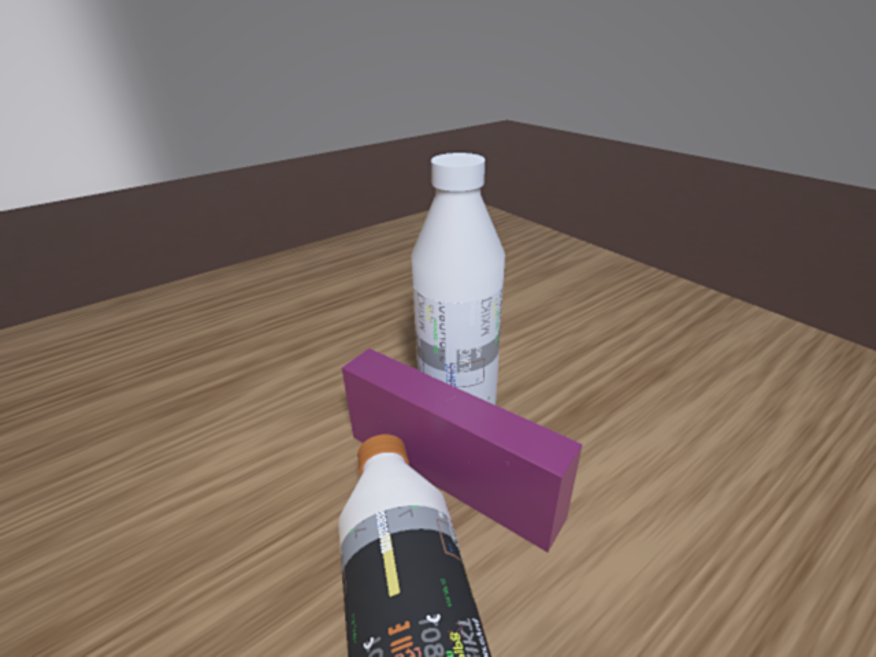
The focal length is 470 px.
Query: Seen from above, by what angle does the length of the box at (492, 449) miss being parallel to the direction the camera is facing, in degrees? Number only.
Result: 53
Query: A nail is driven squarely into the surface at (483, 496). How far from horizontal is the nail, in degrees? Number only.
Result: 0
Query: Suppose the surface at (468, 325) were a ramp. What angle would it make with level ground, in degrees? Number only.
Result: 90
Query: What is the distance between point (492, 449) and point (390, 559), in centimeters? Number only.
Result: 7.8
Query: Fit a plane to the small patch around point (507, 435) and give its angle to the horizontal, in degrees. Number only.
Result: 0
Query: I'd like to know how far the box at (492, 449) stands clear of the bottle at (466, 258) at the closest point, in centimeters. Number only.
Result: 1.4
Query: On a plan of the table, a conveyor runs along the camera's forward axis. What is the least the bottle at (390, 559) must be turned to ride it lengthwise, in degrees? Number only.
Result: 13
